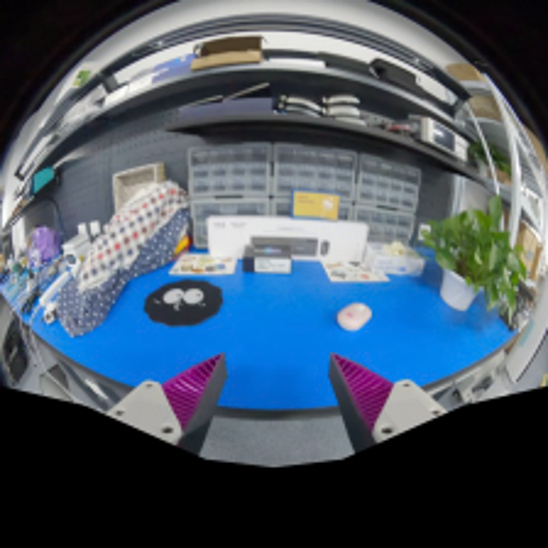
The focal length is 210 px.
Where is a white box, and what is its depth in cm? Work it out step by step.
Position in the image: (226, 236)
Opposite edges: (208, 236), (365, 240)
Size in the image = sqrt((365 - 208)^2 + (240 - 236)^2) = 157 px
Physical size ≈ 53.7 cm
Distance from the camera = focal length * physical size / size in the image = 210 * 53.7 / 157 = 71.8 cm
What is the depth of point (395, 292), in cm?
57.0
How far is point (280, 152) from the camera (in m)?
0.614
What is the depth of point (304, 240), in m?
0.698
